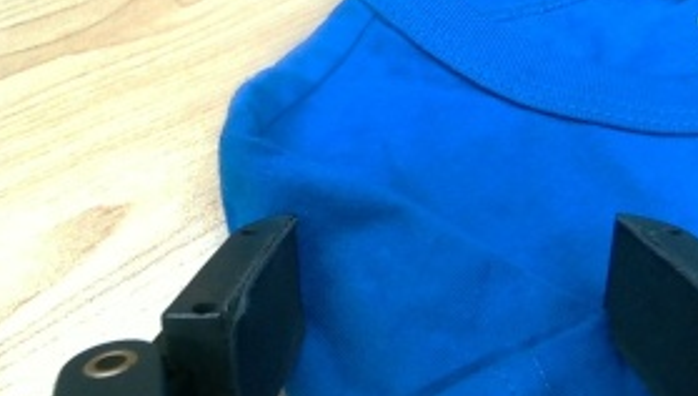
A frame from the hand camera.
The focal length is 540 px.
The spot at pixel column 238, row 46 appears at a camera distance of 14.5 cm.
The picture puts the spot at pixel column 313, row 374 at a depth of 9.0 cm.
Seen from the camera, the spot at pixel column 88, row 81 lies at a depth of 14.4 cm.
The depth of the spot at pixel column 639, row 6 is 13.8 cm.
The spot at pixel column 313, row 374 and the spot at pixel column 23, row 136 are 9.7 cm apart.
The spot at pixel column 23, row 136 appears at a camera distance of 13.8 cm.
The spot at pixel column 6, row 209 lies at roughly 12.9 cm from the camera.
